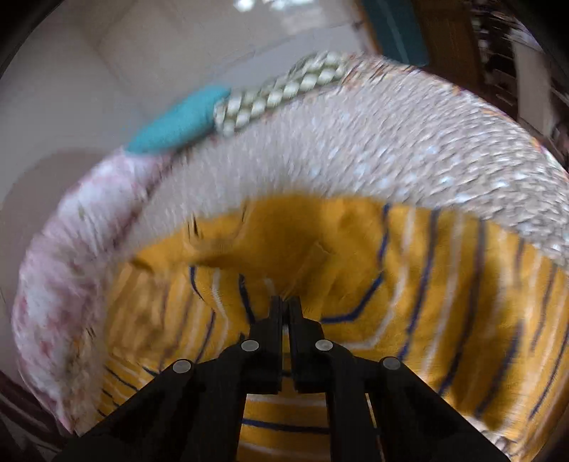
greater camera distance (pixel column 373, row 394, pixel column 255, row 149):
Pixel column 255, row 149.
depth order pixel column 269, row 433 vs pixel column 196, row 245 - farther:
Pixel column 196, row 245.
pixel column 273, row 313 depth estimate:
10.3 cm.
more distant of pixel column 168, row 125 / pixel column 269, row 235:
Pixel column 168, row 125.
pixel column 168, row 125 → pixel column 373, row 394 length:
77.2 cm.
Euclidean pixel column 273, row 313–pixel column 269, row 235:
11.5 cm.
distance between pixel column 255, row 149 and pixel column 269, row 433:
43.2 cm.
